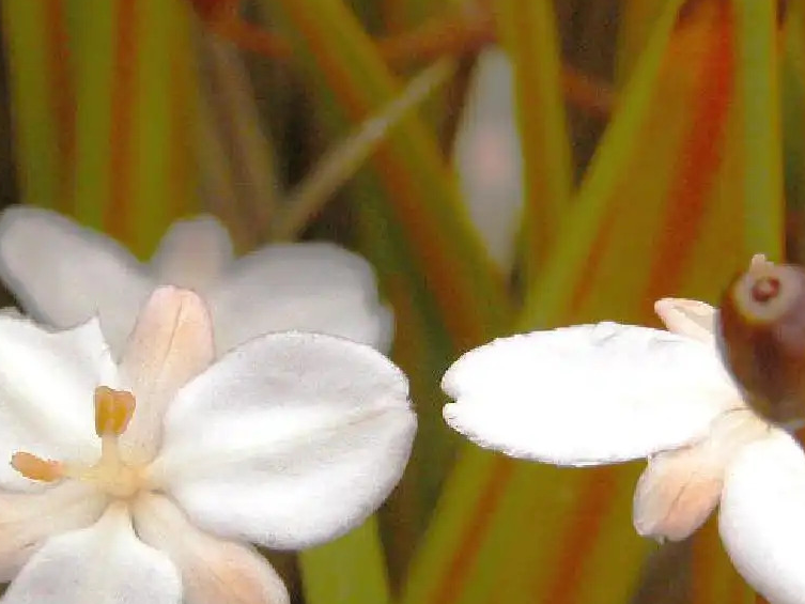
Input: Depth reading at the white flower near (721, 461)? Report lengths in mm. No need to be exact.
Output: The z-distance from the camera to the white flower near (721, 461) is 98 millimetres.
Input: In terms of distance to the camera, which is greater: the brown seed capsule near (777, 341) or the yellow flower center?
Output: Measured from the camera, the farther of the brown seed capsule near (777, 341) and the yellow flower center is the yellow flower center.
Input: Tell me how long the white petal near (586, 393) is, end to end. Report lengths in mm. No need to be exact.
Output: The true length of the white petal near (586, 393), not its pixel size, is 14 millimetres.
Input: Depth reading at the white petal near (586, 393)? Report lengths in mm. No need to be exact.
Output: The white petal near (586, 393) appears at a camera distance of 97 millimetres.
